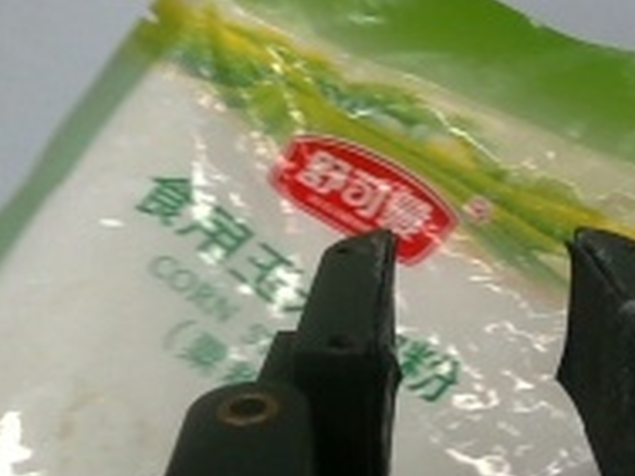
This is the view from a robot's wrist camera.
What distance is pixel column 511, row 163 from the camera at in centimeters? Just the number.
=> 16
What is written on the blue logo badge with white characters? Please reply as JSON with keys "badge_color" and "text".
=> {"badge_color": "red, not blue", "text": "舒可曼"}
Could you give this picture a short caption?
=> Black gripper over a food packet
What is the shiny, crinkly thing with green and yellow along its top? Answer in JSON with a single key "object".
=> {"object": "a plastic bag of corn starch"}
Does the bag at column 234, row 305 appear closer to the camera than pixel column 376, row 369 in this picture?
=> no
